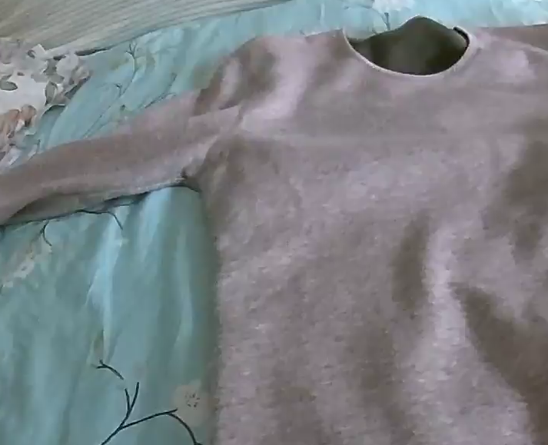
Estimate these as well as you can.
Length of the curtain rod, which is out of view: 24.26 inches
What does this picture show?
It shows a greyish-pink long-sleeved top spread out on patterned bedding.
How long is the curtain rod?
24.26 inches
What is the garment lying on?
It is lying on the teal fabric with a branch and flower pattern.
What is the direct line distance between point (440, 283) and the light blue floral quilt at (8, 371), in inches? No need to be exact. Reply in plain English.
Straight-line distance, point (440, 283) to the light blue floral quilt at (8, 371): 12 inches.
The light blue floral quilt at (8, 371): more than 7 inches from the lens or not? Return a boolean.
True
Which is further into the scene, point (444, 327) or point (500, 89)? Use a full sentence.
From the camera's viewpoint, the farther of point (444, 327) and point (500, 89) is point (500, 89).
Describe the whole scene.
A long-sleeved top with a round neck is laid out flat, with one sleeve stretched out to the left. Under it is teal fabric with dark branches and pale flowers. Some white ruffled fabric with a print shows at the left edge, and pale striped fabric is at the top left.
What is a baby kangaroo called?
A joey
